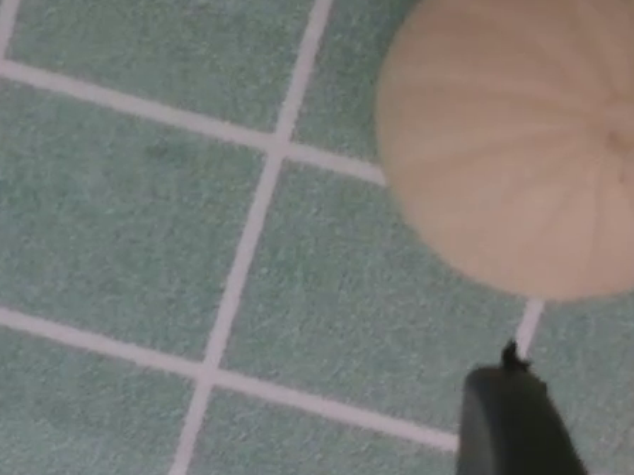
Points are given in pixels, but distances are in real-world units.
Can you estimate how far point (494, 344) is from point (89, 438)? Roughly is fine.

0.07 m

Report the depth value at point (355, 41). Roughly is fine.

0.20 m

Point (194, 212) closer than 0.5 m to the lens? Yes or no?

yes

What's the range from the camera to point (89, 438)? Roughly is fine.

0.21 m

At what distance from the camera does point (171, 266) appear? Roughly is fine.

0.21 m

how far is it point (194, 212) to point (389, 47)
Roughly is fine.

0.04 m

I'm wondering how far point (355, 41) is from point (171, 266). Roughly is fine.

0.05 m

